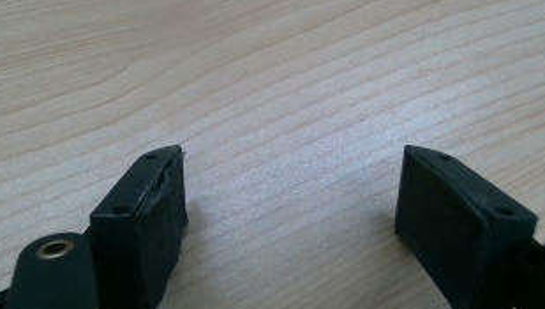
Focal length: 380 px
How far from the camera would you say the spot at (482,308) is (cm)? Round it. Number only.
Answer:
7
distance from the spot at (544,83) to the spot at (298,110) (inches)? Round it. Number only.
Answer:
3
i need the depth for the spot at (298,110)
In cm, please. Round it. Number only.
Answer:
13
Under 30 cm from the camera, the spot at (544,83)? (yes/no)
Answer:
Yes.
